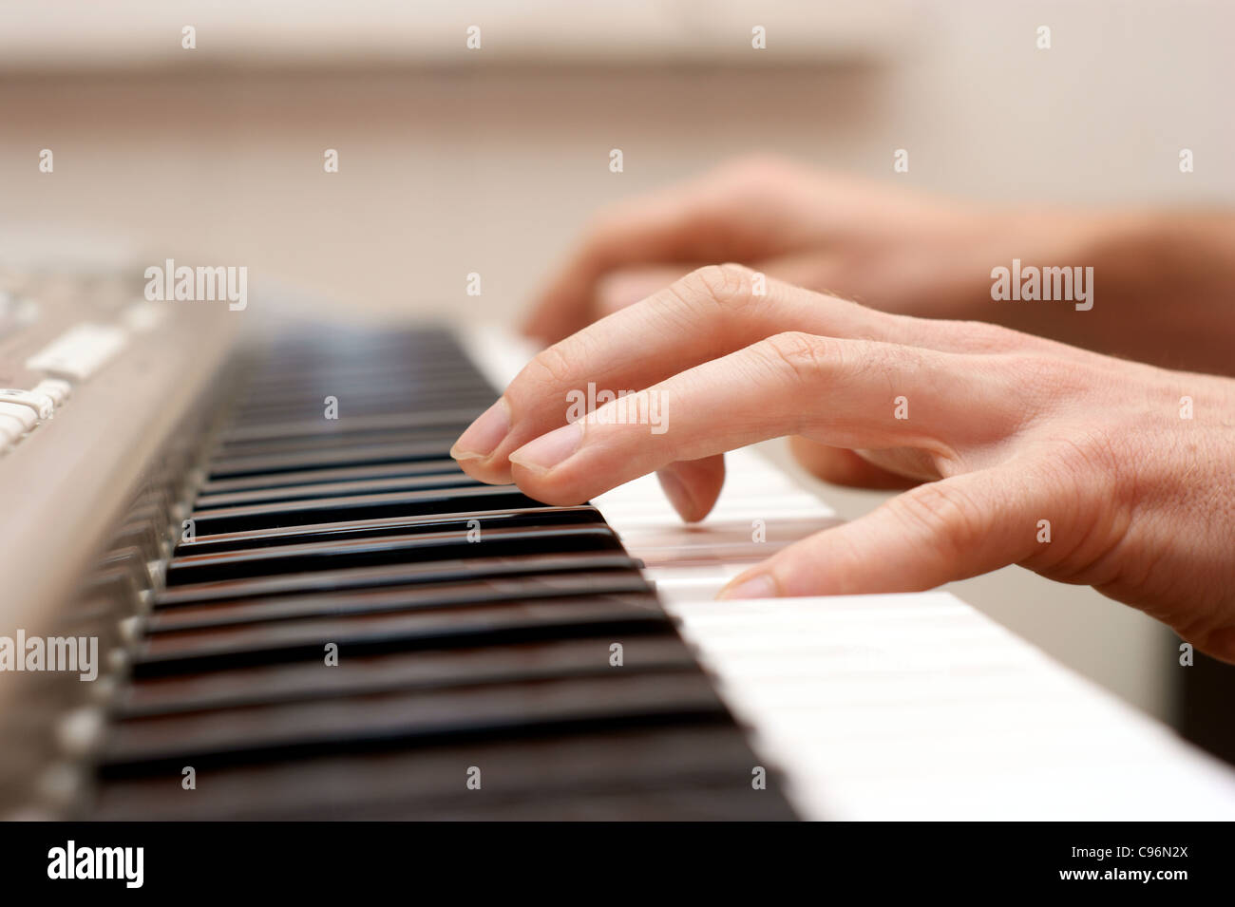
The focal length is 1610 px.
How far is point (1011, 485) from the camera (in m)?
0.284
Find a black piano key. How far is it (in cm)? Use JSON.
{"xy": [502, 783], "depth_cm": 20.2}
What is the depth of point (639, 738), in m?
0.211
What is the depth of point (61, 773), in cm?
20.9
